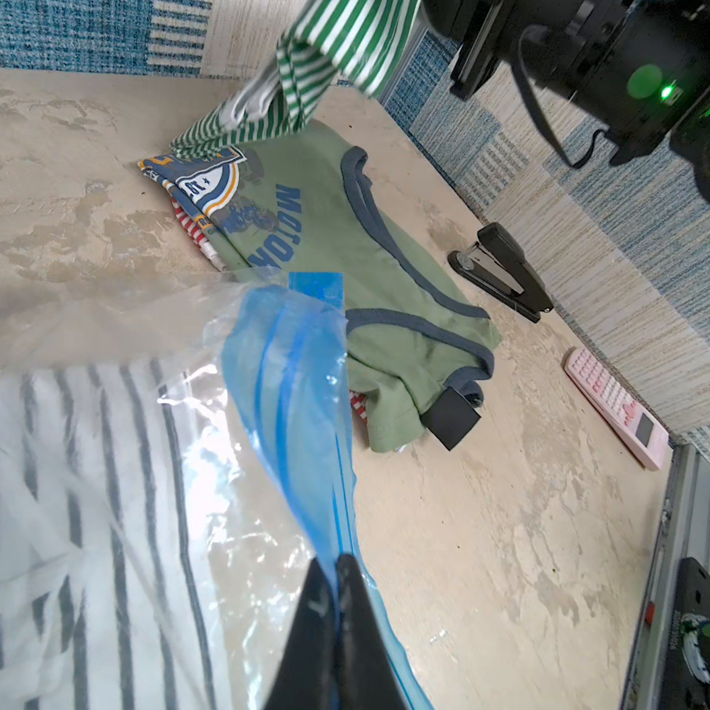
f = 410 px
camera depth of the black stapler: 52cm
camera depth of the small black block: 34cm
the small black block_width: 4cm
